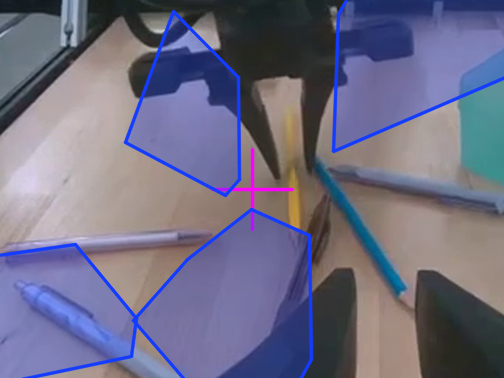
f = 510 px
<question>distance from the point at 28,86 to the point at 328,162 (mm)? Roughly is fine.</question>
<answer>327 mm.</answer>
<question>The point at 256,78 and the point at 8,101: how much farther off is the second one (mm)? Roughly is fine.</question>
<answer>222 mm.</answer>
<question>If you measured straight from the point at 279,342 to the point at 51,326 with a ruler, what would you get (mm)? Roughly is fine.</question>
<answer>262 mm.</answer>
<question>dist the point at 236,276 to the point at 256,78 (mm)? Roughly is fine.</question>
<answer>119 mm.</answer>
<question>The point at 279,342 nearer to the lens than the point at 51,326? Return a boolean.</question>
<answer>True</answer>
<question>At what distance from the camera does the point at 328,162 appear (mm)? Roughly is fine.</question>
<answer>395 mm.</answer>
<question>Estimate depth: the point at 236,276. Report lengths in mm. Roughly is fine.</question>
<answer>312 mm.</answer>
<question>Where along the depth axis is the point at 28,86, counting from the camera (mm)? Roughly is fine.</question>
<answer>550 mm.</answer>
